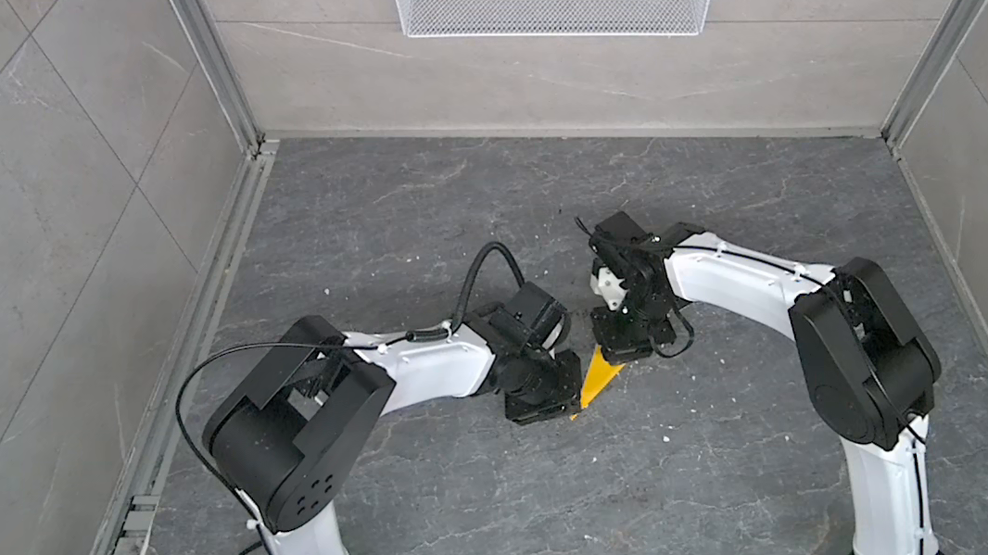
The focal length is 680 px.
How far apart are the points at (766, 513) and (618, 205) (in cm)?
50.5
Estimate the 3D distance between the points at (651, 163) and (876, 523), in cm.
69.0
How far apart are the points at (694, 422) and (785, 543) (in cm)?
17.1
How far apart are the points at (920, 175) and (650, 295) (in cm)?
74.6
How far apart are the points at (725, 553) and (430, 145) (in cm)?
79.1
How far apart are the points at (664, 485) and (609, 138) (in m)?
0.606
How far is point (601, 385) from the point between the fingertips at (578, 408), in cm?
4.5
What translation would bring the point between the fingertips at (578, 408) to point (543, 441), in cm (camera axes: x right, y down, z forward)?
-4.7, 3.6, -2.4
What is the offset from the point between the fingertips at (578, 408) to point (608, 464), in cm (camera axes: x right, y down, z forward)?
3.5, 5.8, -4.4
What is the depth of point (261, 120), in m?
1.255
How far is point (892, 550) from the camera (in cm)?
61.9
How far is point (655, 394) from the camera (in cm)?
92.1
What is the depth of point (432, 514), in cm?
82.2
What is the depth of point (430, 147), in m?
1.223
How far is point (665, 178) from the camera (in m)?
1.177
